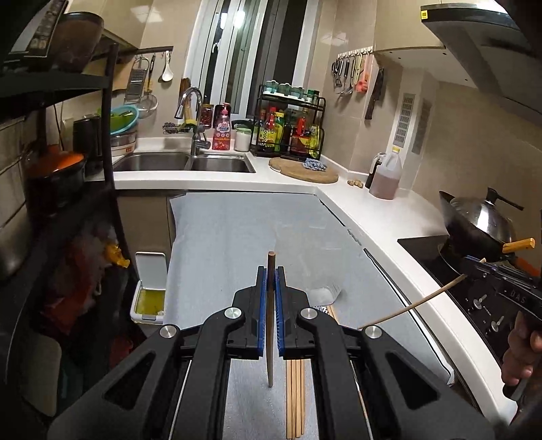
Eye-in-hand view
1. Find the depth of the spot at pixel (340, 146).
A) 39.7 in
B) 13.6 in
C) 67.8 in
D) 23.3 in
A)
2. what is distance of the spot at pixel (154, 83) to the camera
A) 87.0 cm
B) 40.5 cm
A)
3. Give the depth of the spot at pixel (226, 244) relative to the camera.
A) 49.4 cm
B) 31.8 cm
A)
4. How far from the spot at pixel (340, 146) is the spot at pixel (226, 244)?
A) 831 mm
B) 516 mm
A)
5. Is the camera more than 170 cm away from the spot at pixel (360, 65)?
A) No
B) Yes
A)
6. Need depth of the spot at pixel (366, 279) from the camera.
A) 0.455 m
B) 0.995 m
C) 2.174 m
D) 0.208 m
A)
